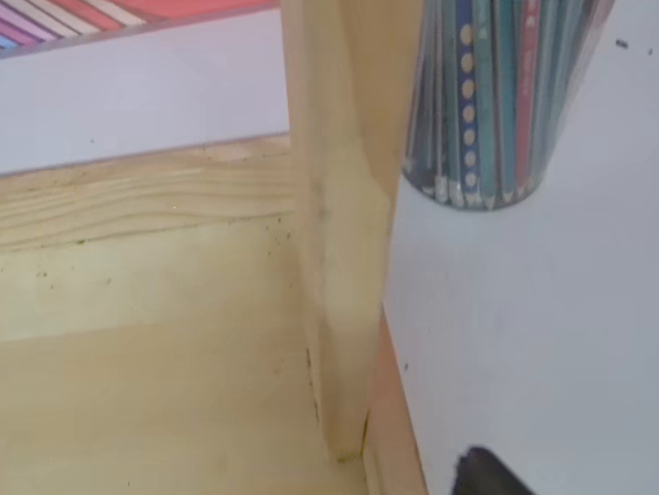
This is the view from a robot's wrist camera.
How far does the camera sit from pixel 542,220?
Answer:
Approx. 34.5 cm
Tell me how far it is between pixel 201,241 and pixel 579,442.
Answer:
Approx. 20.1 cm
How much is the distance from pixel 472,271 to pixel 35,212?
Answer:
Approx. 25.0 cm
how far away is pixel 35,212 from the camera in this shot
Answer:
Approx. 31.8 cm
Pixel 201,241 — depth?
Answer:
Approx. 33.0 cm
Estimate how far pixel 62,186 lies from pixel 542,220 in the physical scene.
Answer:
Approx. 27.0 cm
